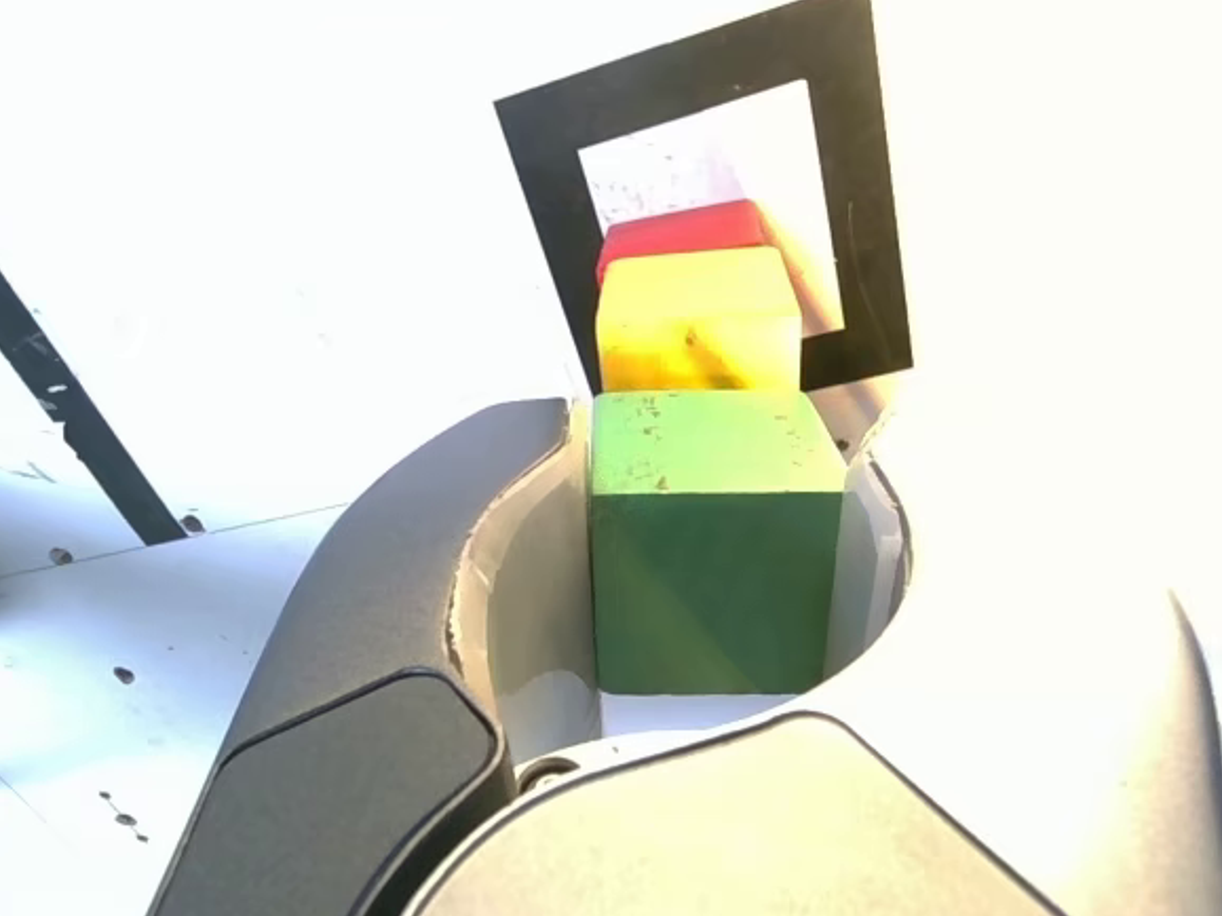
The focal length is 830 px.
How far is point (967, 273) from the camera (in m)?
0.231
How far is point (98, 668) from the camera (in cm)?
36.5
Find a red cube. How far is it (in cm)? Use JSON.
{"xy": [676, 235], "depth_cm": 21.3}
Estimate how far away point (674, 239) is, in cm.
21.0
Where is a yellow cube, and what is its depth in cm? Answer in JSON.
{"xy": [697, 328], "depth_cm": 16.1}
